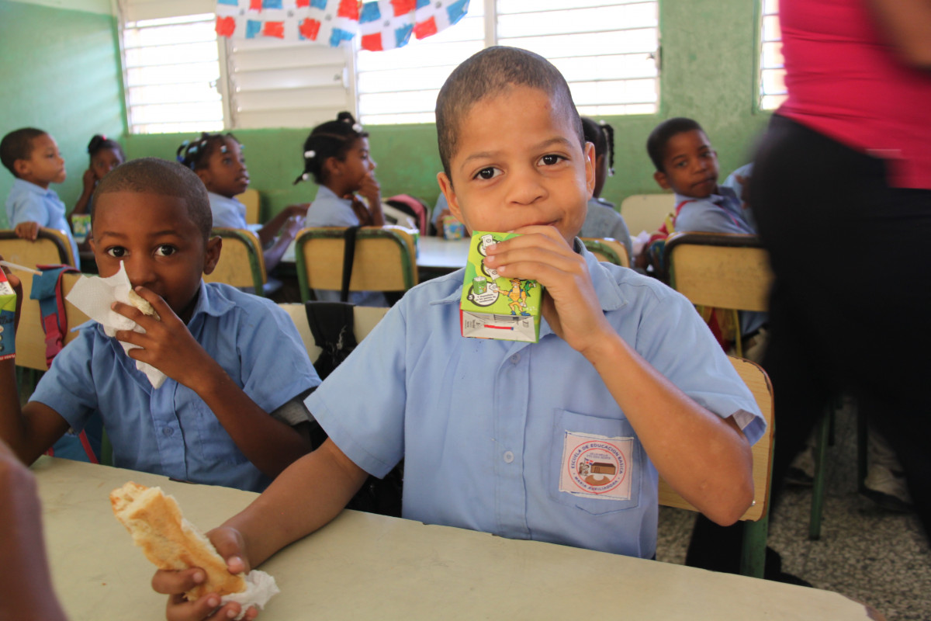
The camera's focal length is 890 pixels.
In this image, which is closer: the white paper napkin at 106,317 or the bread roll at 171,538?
The bread roll.

